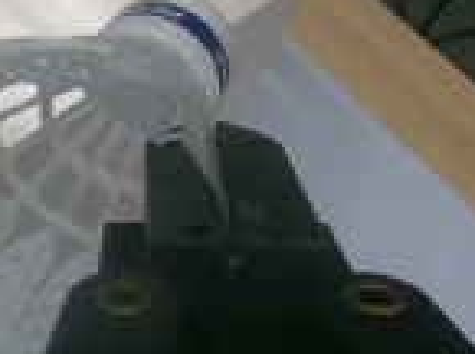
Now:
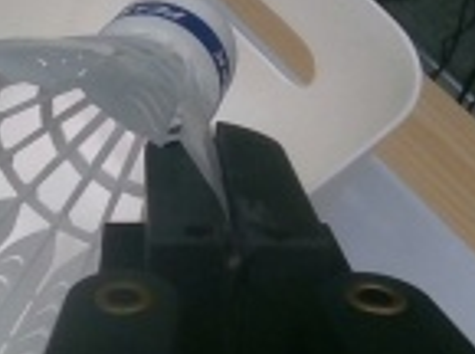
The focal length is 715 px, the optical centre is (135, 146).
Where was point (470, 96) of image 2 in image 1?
[424, 44]
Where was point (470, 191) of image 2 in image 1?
[404, 96]
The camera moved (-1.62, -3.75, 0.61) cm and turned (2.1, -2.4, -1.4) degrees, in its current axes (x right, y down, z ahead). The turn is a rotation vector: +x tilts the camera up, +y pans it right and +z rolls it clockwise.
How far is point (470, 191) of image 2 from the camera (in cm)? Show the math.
Match in image 1: (404, 96)
Lens distortion: small
Without the rotation = (404, 96) rotated by (-2.1, 2.4, 1.4) degrees = (439, 129)
Shift in y = 129 - 191 = -62 px
Pixels from centre = 129 - 146 = -17 px
Depth = (focal length * move down - pixels from centre * move ahead) / shift = (715 * (-3.75) - (-17) * 0.61) / (-62) = (-2681.25 - (-10.37)) / (-62) = -2670.88 / (-62) = 43.1 cm
